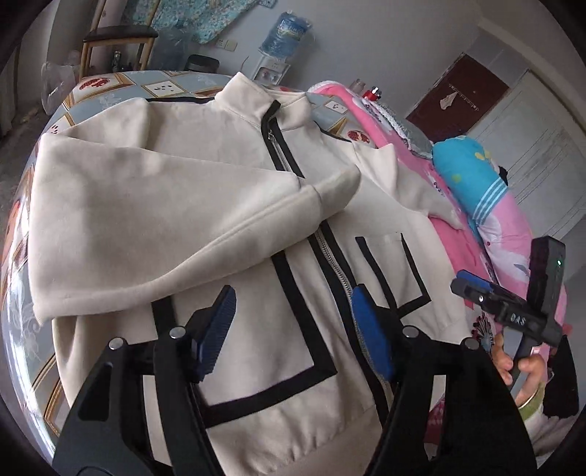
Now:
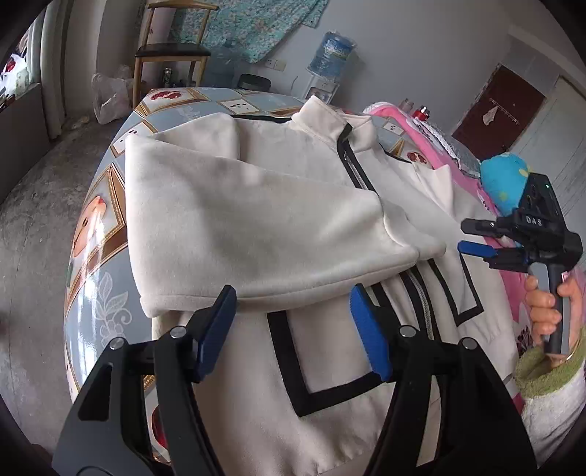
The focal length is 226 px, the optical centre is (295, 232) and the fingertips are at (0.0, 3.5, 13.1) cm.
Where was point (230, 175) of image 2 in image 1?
[128, 166]
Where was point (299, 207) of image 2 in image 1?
[201, 195]
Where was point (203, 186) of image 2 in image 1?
[96, 181]
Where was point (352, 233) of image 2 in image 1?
[259, 221]
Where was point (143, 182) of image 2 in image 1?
[42, 185]
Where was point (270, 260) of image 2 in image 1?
[153, 260]
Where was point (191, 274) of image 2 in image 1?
[67, 282]
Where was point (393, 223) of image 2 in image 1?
[314, 208]
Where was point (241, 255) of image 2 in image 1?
[119, 257]
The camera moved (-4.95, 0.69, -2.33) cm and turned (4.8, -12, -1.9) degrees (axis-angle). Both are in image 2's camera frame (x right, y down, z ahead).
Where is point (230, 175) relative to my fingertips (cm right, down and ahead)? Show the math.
In image 1: (128, 166)
Lens distortion: too large to triangulate
Estimated depth ≈ 21.3 cm
Right of the camera ≈ -6.4 cm
Down from the camera ≈ -5.7 cm
Offset = (right, down, depth) - fingertips = (-6.4, -5.7, 21.3) - (0.0, 3.5, 13.1) = (-6.4, -9.2, 8.2) cm
Is that point where the fingertips would close? no
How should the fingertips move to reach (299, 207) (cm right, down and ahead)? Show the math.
In image 1: (201, 195)
Lens distortion: too large to triangulate
Estimated depth ≈ 23.0 cm
Right of the camera = (x - centre x) × depth / focal length = (299 - 295) × 23.0 / 226 = 0.4 cm
Down from the camera = (y - centre y) × depth / focal length = (207 - 232) × 23.0 / 226 = -2.5 cm
Offset = (right, down, depth) - fingertips = (0.4, -2.5, 23.0) - (0.0, 3.5, 13.1) = (0.4, -6.0, 9.9) cm
Is that point where the fingertips would close? no
